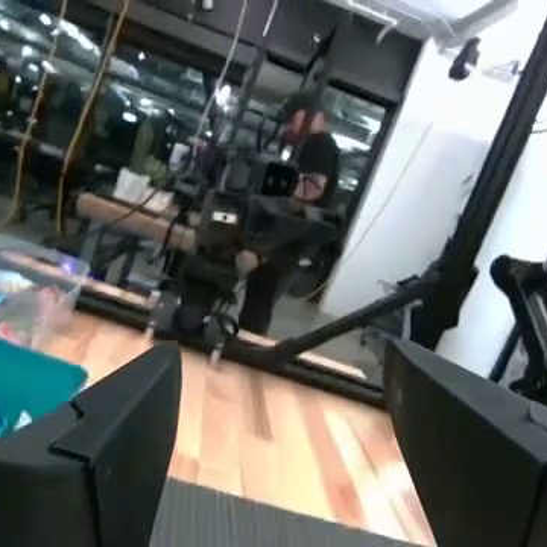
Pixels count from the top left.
Q: Should the hand be moved left or right to match up with the blue bin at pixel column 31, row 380?
A: That's left.
Q: What distance is the blue bin from the camera at, in centimeters?
A: The blue bin sits about 43.0 cm away.
Q: Which way, up or down in its own camera frame, should the end effector shift to point directly at the blue bin?
A: Down, toward the blue bin.
